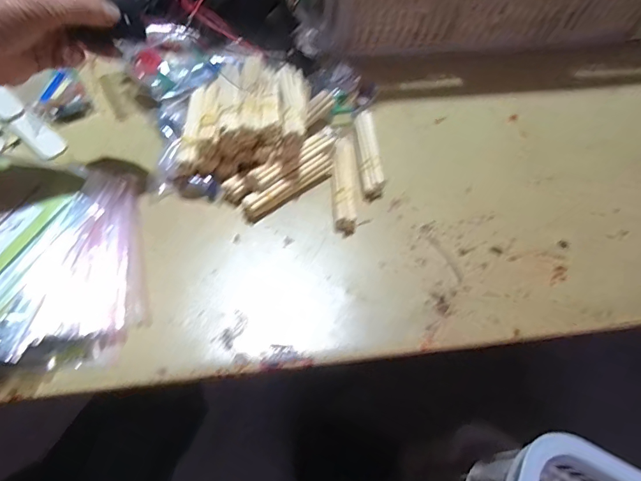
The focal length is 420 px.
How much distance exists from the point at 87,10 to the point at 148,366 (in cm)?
26.5

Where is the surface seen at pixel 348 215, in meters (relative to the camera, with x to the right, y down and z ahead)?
(0.025, -0.023, 0.397)

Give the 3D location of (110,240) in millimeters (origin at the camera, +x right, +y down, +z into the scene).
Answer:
(-181, 0, 345)

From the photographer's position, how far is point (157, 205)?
39.5cm

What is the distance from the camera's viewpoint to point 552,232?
435 mm

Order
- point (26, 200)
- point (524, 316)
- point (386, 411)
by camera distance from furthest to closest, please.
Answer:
1. point (386, 411)
2. point (524, 316)
3. point (26, 200)

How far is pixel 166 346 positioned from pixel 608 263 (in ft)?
1.346

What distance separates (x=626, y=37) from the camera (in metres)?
0.596

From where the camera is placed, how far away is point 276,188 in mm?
401

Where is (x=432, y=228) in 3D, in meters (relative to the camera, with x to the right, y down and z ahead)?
(0.108, -0.012, 0.421)

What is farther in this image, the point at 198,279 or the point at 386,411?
the point at 386,411

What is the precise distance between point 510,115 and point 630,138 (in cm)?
13.9

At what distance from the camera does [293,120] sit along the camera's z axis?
387 millimetres

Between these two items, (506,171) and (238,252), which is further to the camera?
(506,171)

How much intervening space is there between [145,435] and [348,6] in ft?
2.076

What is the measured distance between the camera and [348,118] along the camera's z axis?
0.485 metres

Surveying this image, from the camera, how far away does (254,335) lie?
13.37 inches

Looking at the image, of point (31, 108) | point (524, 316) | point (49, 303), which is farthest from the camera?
point (31, 108)

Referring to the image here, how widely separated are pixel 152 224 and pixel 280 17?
11.25 inches

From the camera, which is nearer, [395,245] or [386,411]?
[395,245]

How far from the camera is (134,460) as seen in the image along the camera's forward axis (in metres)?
0.571

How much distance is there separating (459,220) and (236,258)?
222 millimetres

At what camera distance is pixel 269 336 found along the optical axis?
341mm
